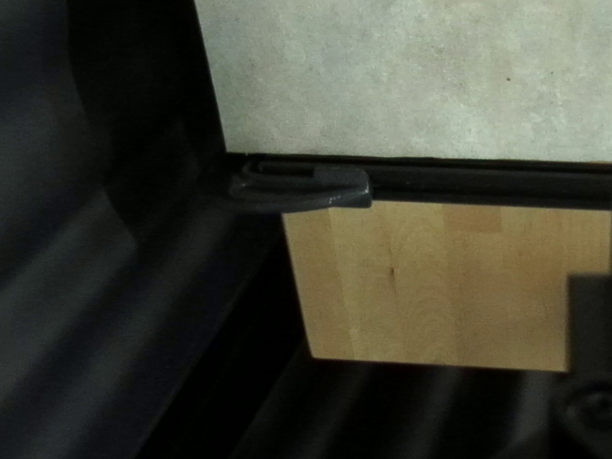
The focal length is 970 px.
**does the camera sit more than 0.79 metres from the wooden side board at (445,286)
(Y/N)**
N.

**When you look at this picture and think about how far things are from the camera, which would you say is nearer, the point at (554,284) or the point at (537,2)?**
Going with the point at (537,2).

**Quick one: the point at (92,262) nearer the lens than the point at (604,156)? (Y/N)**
N.

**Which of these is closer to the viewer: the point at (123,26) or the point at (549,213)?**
It looks like the point at (549,213) is nearer.

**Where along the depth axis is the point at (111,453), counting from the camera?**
0.878 metres, roughly.

